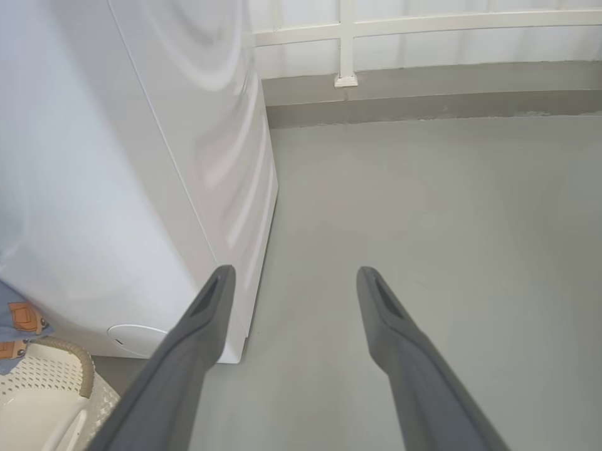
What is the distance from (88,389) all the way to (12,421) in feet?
0.917

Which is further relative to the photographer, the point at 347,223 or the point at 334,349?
the point at 347,223

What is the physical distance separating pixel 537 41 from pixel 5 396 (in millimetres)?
1675

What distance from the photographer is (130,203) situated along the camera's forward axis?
0.236 meters

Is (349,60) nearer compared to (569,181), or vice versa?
(569,181)

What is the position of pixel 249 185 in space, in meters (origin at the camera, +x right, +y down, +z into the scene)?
(-0.088, -0.068, 0.521)

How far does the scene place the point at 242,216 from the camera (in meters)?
0.480

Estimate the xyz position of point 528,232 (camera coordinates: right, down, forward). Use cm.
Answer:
(44.8, 1.5, 61.9)

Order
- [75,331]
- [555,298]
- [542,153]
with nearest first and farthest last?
[75,331] < [555,298] < [542,153]

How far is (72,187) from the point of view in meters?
0.228

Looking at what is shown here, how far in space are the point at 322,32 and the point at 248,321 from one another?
3.033 feet

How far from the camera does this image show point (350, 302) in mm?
530

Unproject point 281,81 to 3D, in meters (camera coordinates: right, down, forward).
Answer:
(-0.073, -0.525, 1.163)

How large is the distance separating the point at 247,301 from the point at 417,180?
528 mm

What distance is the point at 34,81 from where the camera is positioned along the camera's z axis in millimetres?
176

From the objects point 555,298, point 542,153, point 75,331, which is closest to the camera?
point 75,331

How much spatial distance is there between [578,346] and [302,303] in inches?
16.39

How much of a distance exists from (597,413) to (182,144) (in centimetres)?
58.7

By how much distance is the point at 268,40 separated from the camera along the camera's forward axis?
1.013m

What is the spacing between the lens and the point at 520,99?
949 millimetres

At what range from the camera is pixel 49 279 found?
0.314m

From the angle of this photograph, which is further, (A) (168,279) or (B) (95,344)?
(B) (95,344)

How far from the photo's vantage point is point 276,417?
397 millimetres
